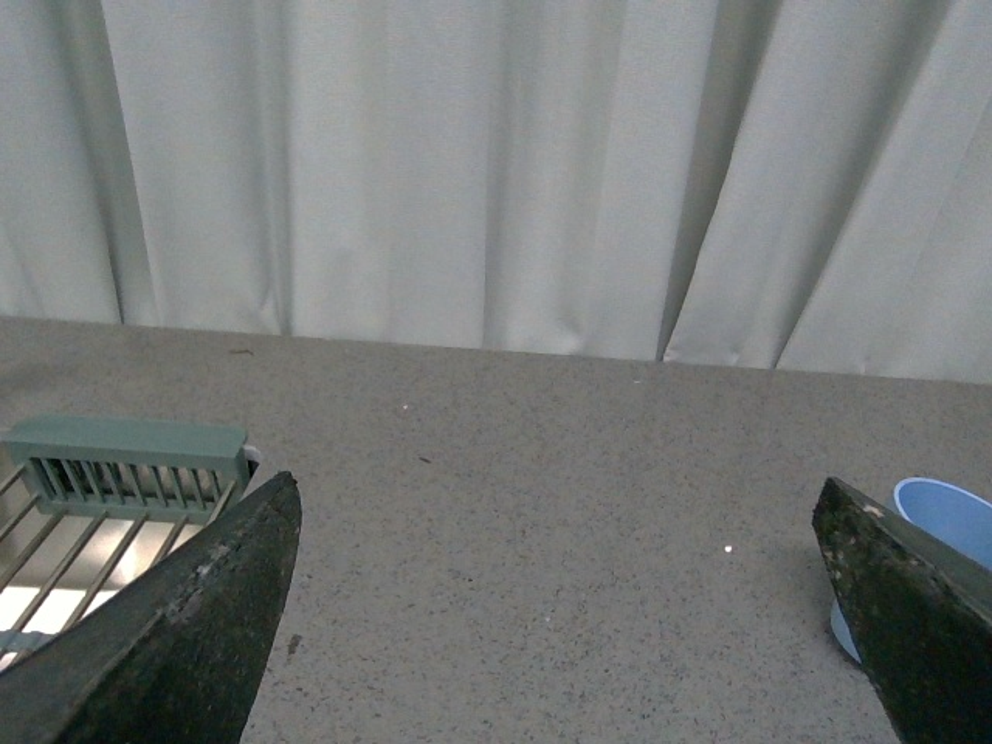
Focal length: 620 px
Only counting the approach direction, the blue cup is forward of the fingertip plane by 21.0 centimeters.
Aiming the tool tip at the blue cup without moving forward requires 27.2 centimeters to the right and 19.3 centimeters down.
